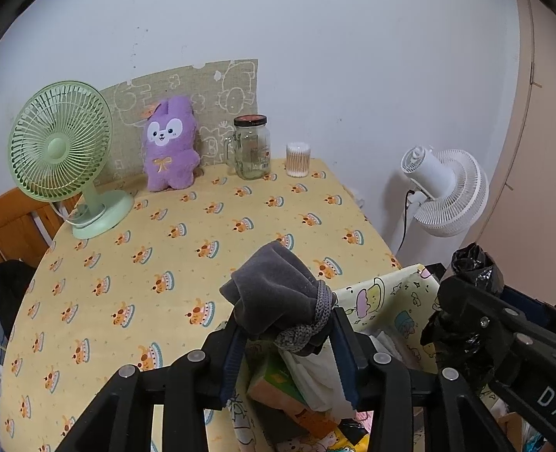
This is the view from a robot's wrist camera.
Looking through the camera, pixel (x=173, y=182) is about 498 millimeters away.
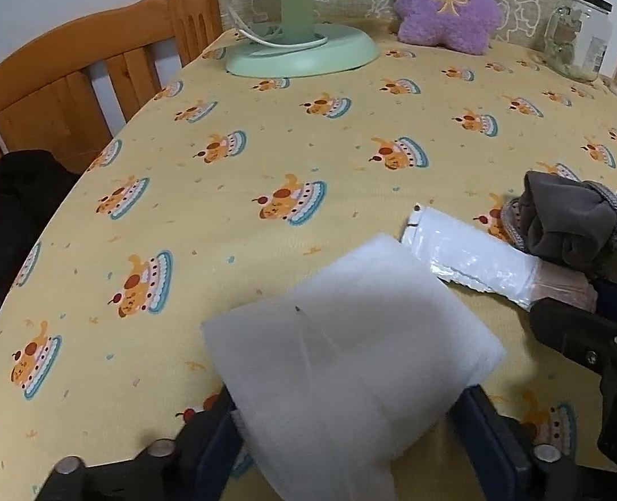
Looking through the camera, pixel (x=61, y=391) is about 121 millimeters away.
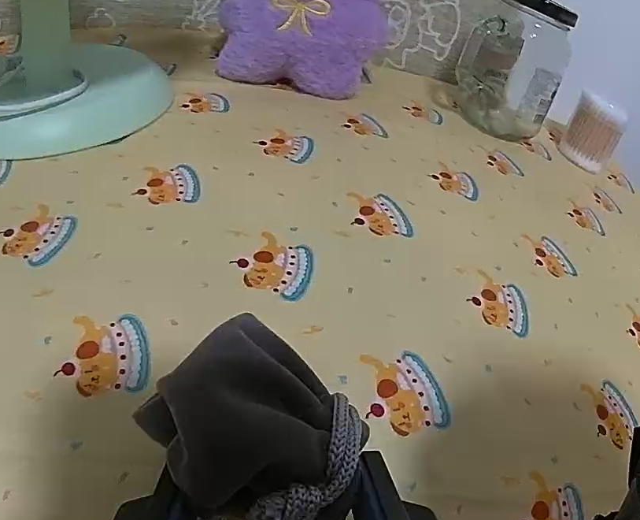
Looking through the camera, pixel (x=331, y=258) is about 234 millimeters away.
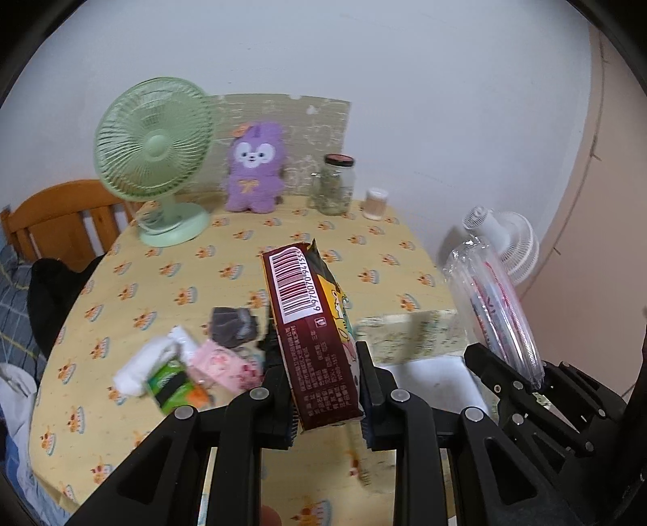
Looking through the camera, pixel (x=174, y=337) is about 259 millimeters away.
